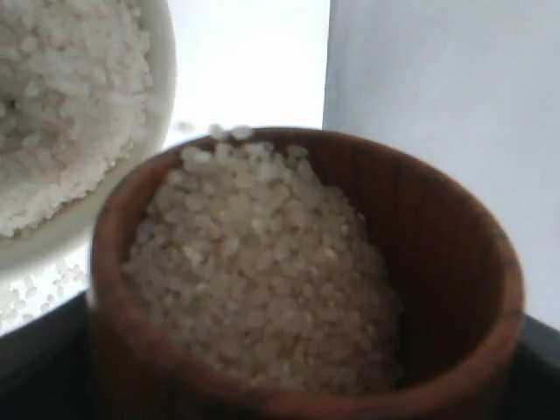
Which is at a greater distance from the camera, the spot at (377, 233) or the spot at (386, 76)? The spot at (386, 76)
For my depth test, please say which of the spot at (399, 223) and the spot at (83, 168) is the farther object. The spot at (83, 168)
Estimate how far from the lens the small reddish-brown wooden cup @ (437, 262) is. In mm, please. 101mm
